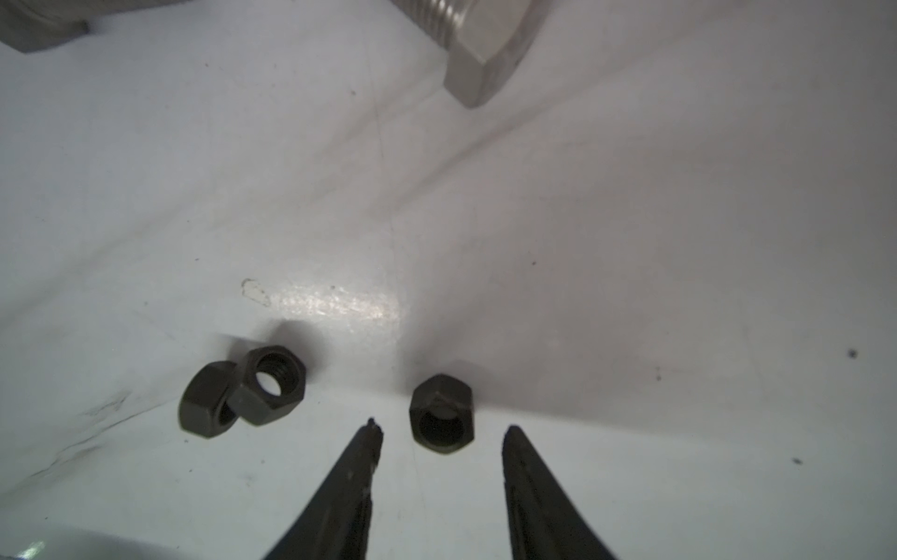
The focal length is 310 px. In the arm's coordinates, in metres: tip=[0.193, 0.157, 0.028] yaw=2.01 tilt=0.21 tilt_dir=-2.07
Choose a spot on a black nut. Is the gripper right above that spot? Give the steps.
Black nut: pixel (440, 411)
Where the gripper would land: (438, 416)
Offset right in the image ≈ 0.001 m
Offset up in the image ≈ 0.000 m
Image right, in the arm's axes = (cos(yaw), sin(yaw)) = (cos(2.01), sin(2.01)) = (-0.425, 0.905)
Image up, in the arm's axes = (-sin(yaw), cos(yaw)) = (-0.905, -0.425)
Move = offset right * image right + offset up * image up = 0.001 * (-0.425, 0.905) + 0.000 * (-0.905, -0.425) = (0.000, 0.001) m
Target = tip + move = (0.193, 0.157) + (0.000, 0.001) = (0.193, 0.158) m
Length of the move = sqrt(0.000^2 + 0.001^2) = 0.001 m
Lined up (within 0.02 m)? 0.001 < 0.02, so yes
